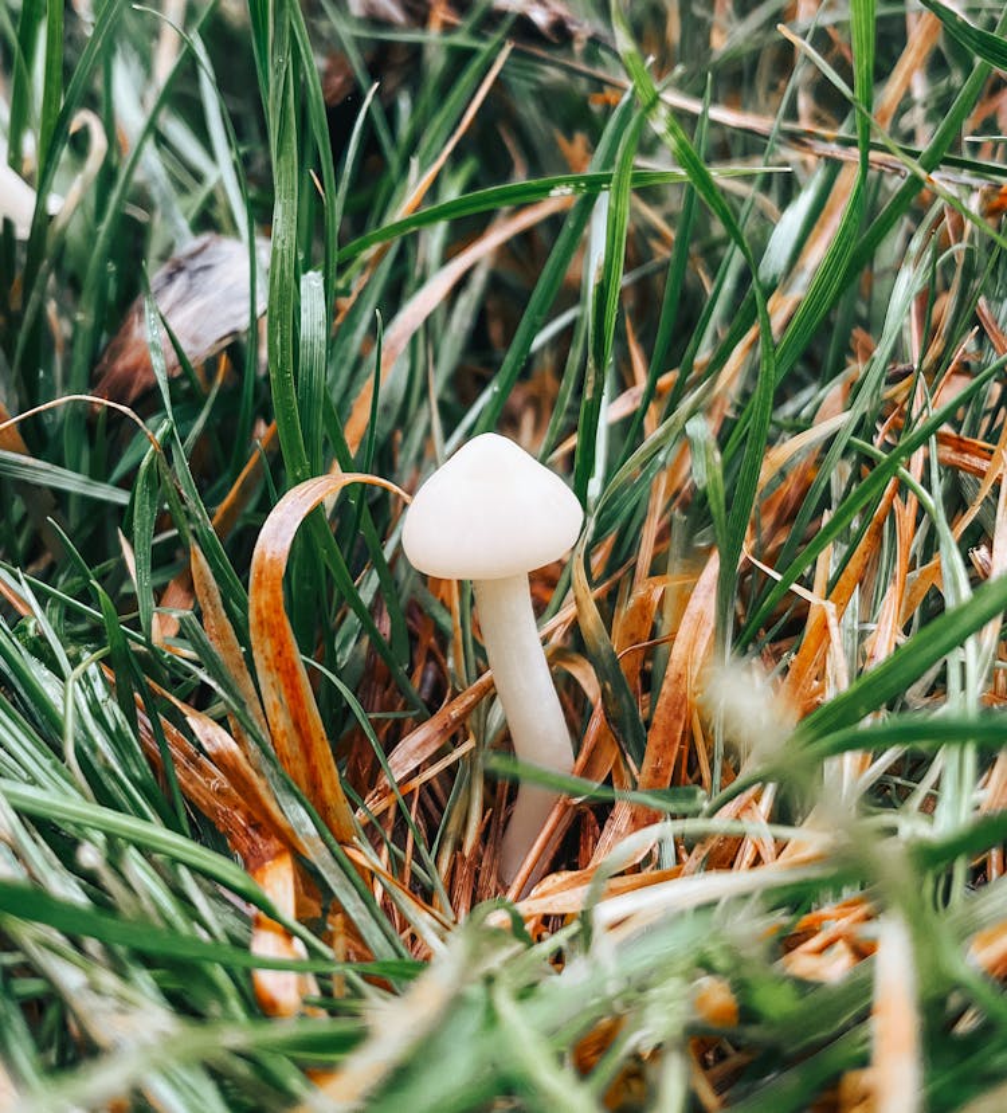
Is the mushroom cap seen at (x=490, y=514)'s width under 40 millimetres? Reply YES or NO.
YES
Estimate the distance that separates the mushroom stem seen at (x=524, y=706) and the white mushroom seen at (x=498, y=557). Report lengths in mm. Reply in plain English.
The white mushroom seen at (x=498, y=557) lies at a distance from the mushroom stem seen at (x=524, y=706) of about 22 millimetres.
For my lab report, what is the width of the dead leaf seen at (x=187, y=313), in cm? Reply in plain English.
In reality, the dead leaf seen at (x=187, y=313) is 1.4 centimetres wide.
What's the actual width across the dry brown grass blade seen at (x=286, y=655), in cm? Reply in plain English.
The real-world width of the dry brown grass blade seen at (x=286, y=655) is close to 0.5 centimetres.
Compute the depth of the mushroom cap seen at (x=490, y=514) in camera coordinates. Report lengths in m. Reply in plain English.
The mushroom cap seen at (x=490, y=514) sits 0.165 metres from the camera.
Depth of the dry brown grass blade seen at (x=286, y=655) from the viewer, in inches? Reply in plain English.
The depth of the dry brown grass blade seen at (x=286, y=655) is 6.5 inches.
